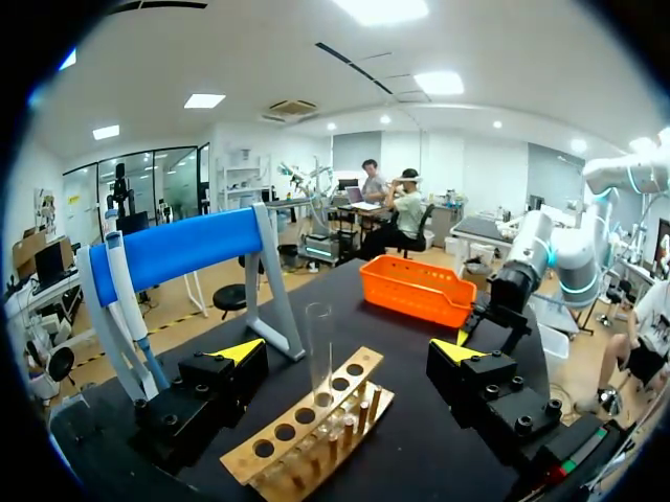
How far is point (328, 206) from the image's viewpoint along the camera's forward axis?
10.155 feet

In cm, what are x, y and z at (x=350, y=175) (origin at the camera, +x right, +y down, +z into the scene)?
(14.1, -243.1, 595.4)

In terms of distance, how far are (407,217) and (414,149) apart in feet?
11.605

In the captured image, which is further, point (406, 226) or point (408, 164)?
point (408, 164)

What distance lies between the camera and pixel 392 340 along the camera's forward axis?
43.5 cm

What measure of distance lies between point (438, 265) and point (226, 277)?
2.812 meters

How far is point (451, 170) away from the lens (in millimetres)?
4339

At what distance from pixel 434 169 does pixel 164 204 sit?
5074 mm

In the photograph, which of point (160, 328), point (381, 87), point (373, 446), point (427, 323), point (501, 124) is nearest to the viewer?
point (373, 446)

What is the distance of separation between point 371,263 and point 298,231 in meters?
3.873

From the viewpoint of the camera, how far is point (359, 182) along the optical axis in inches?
224.51

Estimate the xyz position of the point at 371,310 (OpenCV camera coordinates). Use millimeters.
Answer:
(65, 123, 546)

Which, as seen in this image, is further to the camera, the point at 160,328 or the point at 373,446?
the point at 160,328

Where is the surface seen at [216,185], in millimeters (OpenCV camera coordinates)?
(-2728, -1601, 3938)

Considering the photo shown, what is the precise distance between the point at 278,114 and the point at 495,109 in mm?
4081

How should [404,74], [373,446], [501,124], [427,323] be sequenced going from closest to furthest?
[373,446]
[427,323]
[404,74]
[501,124]

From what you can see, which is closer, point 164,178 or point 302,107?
point 302,107

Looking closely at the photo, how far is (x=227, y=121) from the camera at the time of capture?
3.569 metres

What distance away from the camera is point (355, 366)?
0.273m

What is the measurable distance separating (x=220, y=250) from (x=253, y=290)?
159mm

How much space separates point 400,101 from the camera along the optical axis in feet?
10.141

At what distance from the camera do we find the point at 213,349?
36.8 cm

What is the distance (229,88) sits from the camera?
212.2cm
